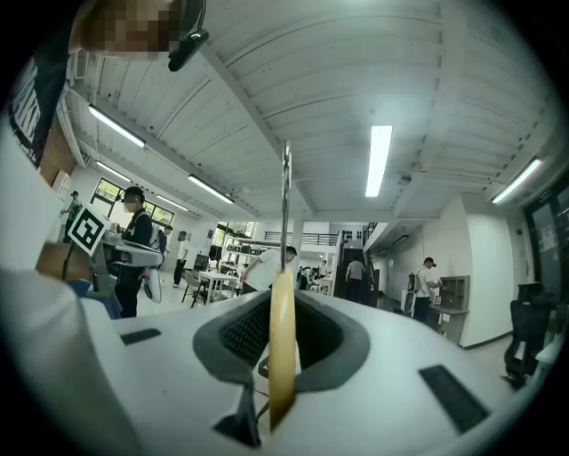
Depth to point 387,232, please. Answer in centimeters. 326.5
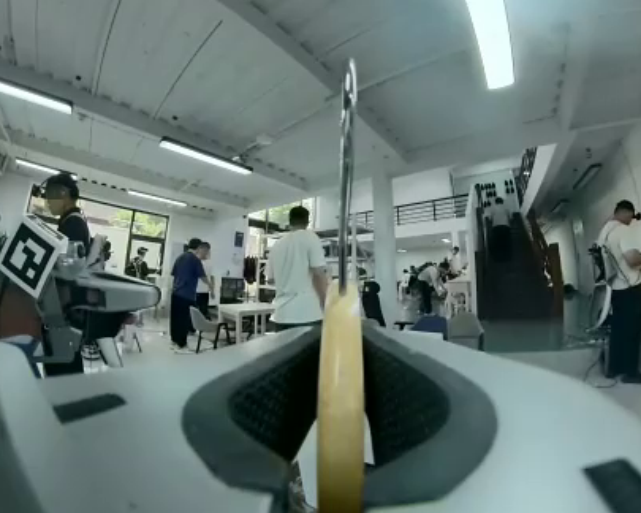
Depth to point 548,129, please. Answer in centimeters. 167.8
